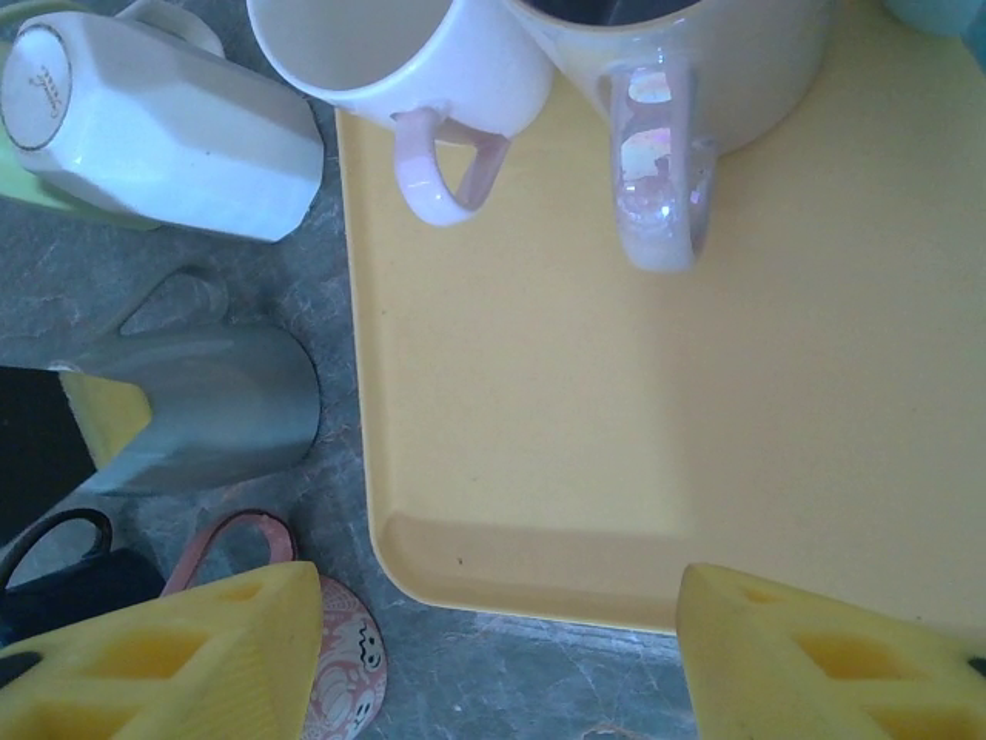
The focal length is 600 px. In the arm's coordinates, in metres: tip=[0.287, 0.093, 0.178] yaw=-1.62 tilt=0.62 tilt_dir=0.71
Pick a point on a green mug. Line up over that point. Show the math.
Green mug: at (19, 185)
Spot straight below the gripper: (678, 446)
Offset right in the picture ≈ -0.294 m
Offset up in the picture ≈ 0.118 m
Picture right, in the arm's axes = (cos(yaw), sin(yaw)) = (cos(-1.62), sin(-1.62)) = (-0.049, -0.999)
Picture up, in the arm's axes = (-sin(yaw), cos(yaw)) = (0.999, -0.049)
Move = offset right × picture right + offset up × picture up = -0.294 × (-0.049, -0.999) + 0.118 × (0.999, -0.049) = (0.132, 0.288) m
Target = tip + move = (0.287, 0.093) + (0.132, 0.288) = (0.419, 0.381) m
Distance to move = √(0.132² + 0.288²) = 0.317 m
Lined up already (within 0.02 m)? 0.317 ≥ 0.02, so no
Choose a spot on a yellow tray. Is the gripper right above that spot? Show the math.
Yellow tray: at (587, 424)
Spot straight below the gripper: (678, 446)
Offset right in the picture ≈ -0.036 m
Offset up in the picture ≈ 0.007 m
Picture right, in the arm's axes = (cos(yaw), sin(yaw)) = (cos(-1.62), sin(-1.62)) = (-0.049, -0.999)
Picture up, in the arm's axes = (-sin(yaw), cos(yaw)) = (0.999, -0.049)
Move = offset right × picture right + offset up × picture up = -0.036 × (-0.049, -0.999) + 0.007 × (0.999, -0.049) = (0.009, 0.036) m
Target = tip + move = (0.287, 0.093) + (0.009, 0.036) = (0.296, 0.129) m
Distance to move = √(0.009² + 0.036²) = 0.037 m
Lined up (within 0.02 m)? 0.037 ≥ 0.02, so no
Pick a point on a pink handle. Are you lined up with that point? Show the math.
Pink handle: at (425, 191)
Spot straight below the gripper: (678, 446)
Offset right in the picture ≈ -0.059 m
Offset up in the picture ≈ 0.086 m
Picture right, in the arm's axes = (cos(yaw), sin(yaw)) = (cos(-1.62), sin(-1.62)) = (-0.049, -0.999)
Picture up, in the arm's axes = (-sin(yaw), cos(yaw)) = (0.999, -0.049)
Move = offset right × picture right + offset up × picture up = -0.059 × (-0.049, -0.999) + 0.086 × (0.999, -0.049) = (0.089, 0.055) m
Target = tip + move = (0.287, 0.093) + (0.089, 0.055) = (0.376, 0.148) m
Distance to move = √(0.089² + 0.055²) = 0.105 m
Lined up (within 0.02 m)? 0.105 ≥ 0.02, so no
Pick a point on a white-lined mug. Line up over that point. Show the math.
White-lined mug: at (439, 70)
Spot straight below the gripper: (678, 446)
Offset right in the picture ≈ -0.050 m
Offset up in the picture ≈ 0.117 m
Picture right, in the arm's axes = (cos(yaw), sin(yaw)) = (cos(-1.62), sin(-1.62)) = (-0.049, -0.999)
Picture up, in the arm's axes = (-sin(yaw), cos(yaw)) = (0.999, -0.049)
Move = offset right × picture right + offset up × picture up = -0.050 × (-0.049, -0.999) + 0.117 × (0.999, -0.049) = (0.119, 0.044) m
Target = tip + move = (0.287, 0.093) + (0.119, 0.044) = (0.406, 0.137) m
Distance to move = √(0.119² + 0.044²) = 0.127 m
Lined up already (within 0.02 m)? 0.127 ≥ 0.02, so no
